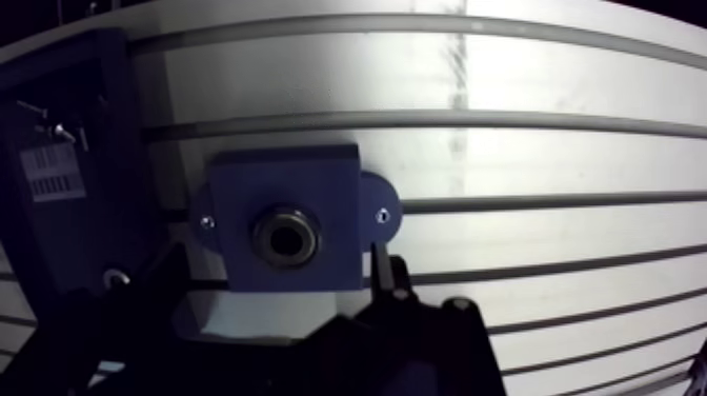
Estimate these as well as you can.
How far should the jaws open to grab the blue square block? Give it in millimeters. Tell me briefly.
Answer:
Something like 71 mm.
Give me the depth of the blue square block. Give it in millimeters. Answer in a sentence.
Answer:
Its depth is about 191 mm.
